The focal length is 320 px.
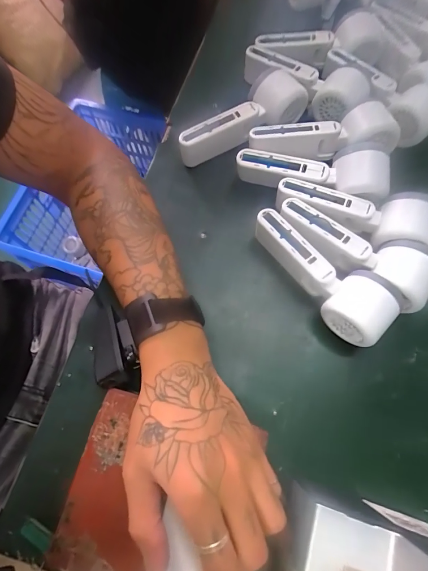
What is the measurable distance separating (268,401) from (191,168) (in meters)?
0.282

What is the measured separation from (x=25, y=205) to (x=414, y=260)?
0.816 metres

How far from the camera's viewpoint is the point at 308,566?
0.671 ft

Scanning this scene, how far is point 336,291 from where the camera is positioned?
0.306 meters

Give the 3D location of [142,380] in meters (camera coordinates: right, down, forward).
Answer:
(-0.054, 0.072, 0.243)

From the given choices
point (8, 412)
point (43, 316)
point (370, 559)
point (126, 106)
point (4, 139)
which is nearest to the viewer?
point (370, 559)

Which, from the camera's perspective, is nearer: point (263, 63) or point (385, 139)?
point (385, 139)

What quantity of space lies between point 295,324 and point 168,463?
188 millimetres

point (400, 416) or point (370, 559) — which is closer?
point (370, 559)

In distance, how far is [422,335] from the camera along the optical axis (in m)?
0.325

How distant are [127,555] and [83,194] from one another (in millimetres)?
299

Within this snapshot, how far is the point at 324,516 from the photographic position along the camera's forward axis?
213mm

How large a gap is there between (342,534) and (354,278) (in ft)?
0.660

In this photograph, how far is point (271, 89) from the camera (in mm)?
365

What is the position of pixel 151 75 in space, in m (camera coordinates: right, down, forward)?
(-0.140, -0.470, 0.714)

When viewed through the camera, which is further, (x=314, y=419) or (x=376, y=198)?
(x=376, y=198)

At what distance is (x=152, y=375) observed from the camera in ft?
0.792

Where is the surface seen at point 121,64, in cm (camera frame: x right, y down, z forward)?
(-21.4, -51.0, 73.8)

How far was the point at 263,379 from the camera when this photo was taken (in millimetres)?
321

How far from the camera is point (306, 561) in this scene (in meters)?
0.206

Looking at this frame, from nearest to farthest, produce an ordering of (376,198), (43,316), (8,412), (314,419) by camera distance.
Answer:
(314,419), (376,198), (8,412), (43,316)

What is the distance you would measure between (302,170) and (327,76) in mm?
148

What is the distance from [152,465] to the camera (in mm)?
207
